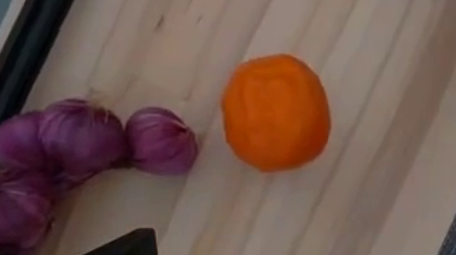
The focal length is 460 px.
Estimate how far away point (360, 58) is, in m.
0.34
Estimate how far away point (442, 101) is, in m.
0.34
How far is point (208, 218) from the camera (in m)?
0.33
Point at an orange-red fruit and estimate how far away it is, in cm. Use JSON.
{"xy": [274, 98], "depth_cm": 26.7}
